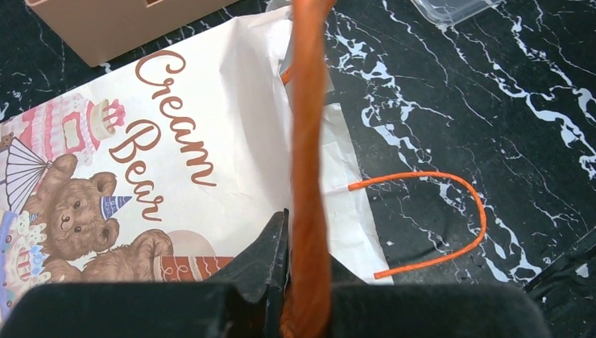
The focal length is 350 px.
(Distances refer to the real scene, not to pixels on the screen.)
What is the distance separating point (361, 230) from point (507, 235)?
13.4 cm

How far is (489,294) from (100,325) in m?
0.04

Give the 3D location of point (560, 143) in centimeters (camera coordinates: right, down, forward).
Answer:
(25.8, -2.4, 34.2)

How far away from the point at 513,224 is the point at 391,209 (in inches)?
4.47

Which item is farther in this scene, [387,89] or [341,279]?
[387,89]

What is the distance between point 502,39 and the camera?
0.37m

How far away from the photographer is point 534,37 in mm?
375

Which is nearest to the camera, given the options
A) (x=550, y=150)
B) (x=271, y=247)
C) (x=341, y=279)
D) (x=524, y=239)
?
(x=341, y=279)

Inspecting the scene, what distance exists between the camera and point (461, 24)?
378mm

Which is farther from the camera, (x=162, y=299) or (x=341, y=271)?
(x=341, y=271)

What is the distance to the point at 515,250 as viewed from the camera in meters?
0.31

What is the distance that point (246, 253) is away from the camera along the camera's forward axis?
0.319ft

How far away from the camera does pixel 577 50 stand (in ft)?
1.22

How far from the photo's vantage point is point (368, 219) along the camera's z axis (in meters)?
0.32

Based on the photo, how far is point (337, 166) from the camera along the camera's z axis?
33.2cm

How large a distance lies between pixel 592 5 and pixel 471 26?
0.14m

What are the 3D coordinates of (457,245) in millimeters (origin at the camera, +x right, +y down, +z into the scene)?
(144, 69, 313)

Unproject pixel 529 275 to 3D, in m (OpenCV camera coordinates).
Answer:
(0.206, 0.095, 0.306)

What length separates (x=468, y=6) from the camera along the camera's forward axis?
0.39 m

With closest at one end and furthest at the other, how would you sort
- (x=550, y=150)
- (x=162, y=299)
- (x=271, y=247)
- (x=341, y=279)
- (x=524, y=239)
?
(x=162, y=299)
(x=341, y=279)
(x=271, y=247)
(x=524, y=239)
(x=550, y=150)

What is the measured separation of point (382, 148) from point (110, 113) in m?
0.27

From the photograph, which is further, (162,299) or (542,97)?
(542,97)

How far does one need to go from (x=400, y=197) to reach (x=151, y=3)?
0.983ft
